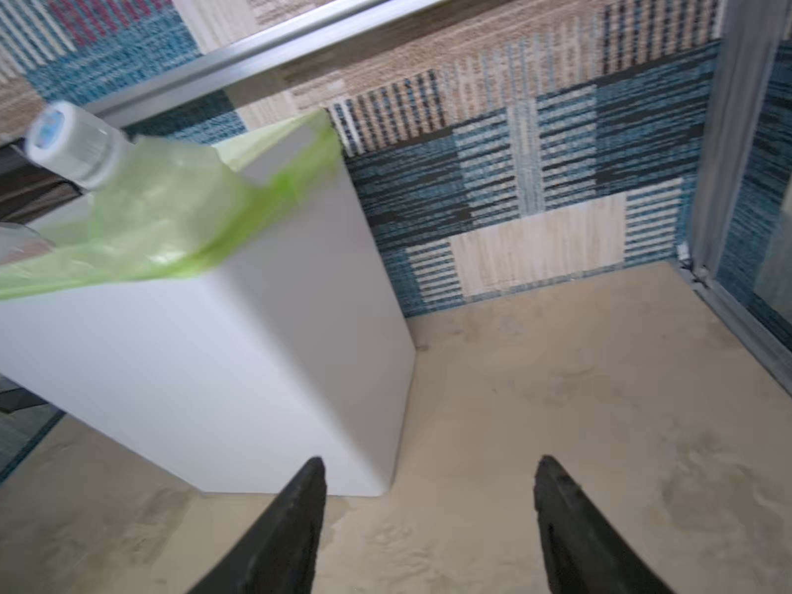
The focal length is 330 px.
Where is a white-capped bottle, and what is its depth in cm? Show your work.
Location: (72, 144)
Endpoints: (59, 175), (92, 114)
Span in pixels = sqrt((92 - 59)^2 + (175 - 114)^2) = 69 px
Physical span: about 2.9 cm
Depth = focal length * physical span / span in pixels = 330 * 2.9 / 69 = 13.9 cm
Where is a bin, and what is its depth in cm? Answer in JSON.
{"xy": [218, 350], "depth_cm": 21.8}
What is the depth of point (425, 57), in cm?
37.7
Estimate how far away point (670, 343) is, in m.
0.396
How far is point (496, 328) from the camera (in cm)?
48.3
